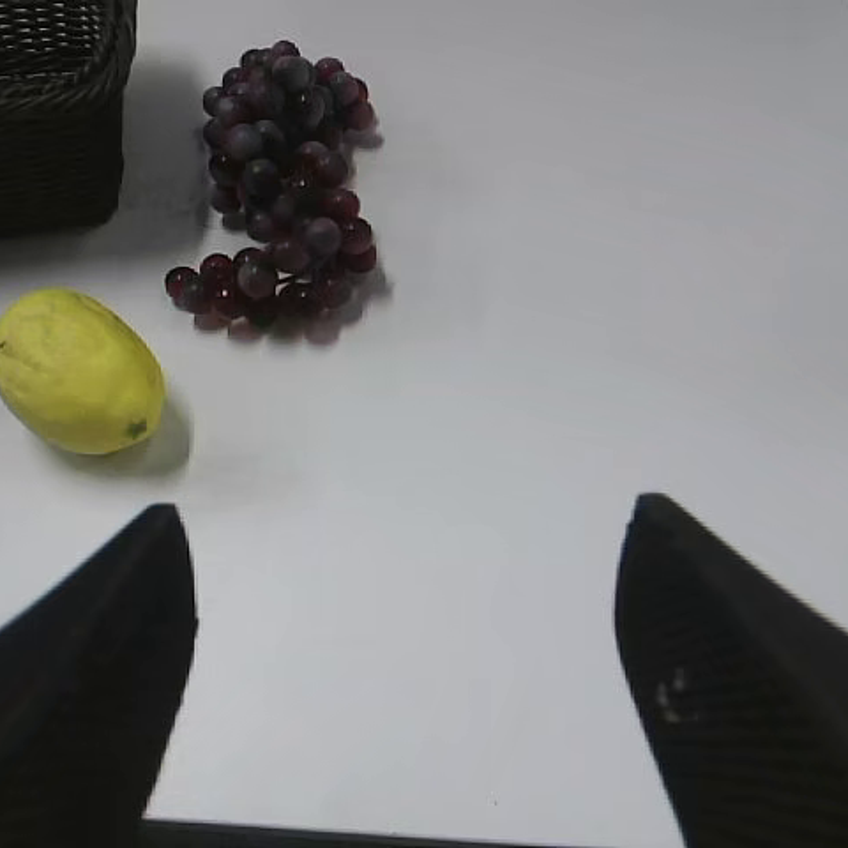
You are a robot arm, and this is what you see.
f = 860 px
The width across the lemon at pixel (73, 371) works out to 0.082 m.
